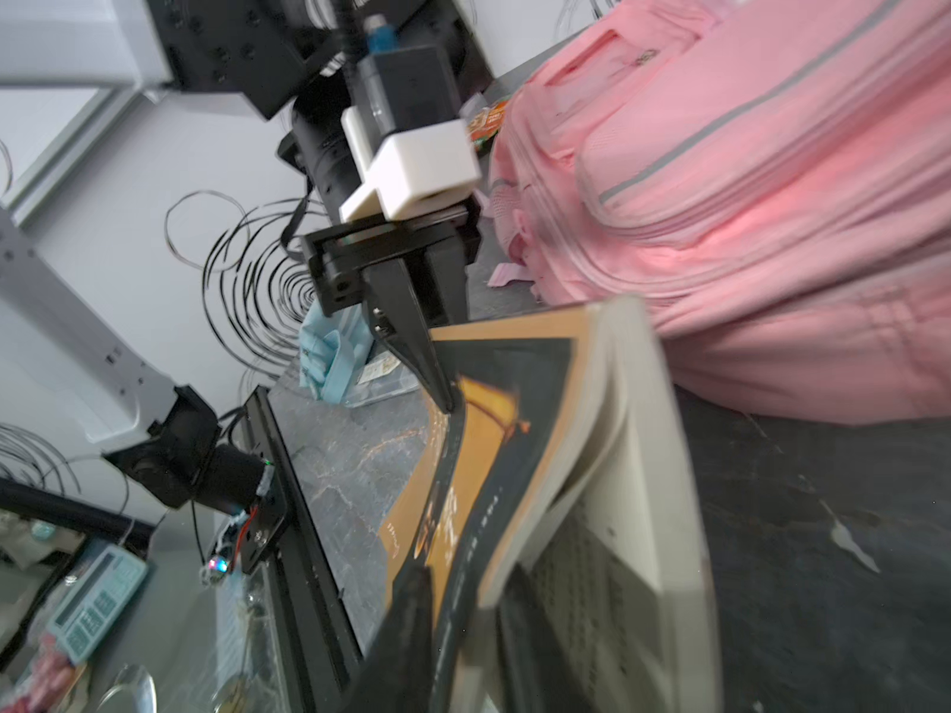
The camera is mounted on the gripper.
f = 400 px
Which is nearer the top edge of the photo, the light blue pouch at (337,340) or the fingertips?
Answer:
The light blue pouch at (337,340).
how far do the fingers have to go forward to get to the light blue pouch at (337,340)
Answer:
32.9 centimeters.
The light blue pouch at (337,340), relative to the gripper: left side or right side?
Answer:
Left.
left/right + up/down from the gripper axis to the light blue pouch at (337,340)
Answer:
12.9 centimeters to the left, 9.3 centimeters down.
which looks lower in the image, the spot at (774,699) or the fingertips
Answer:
The spot at (774,699).
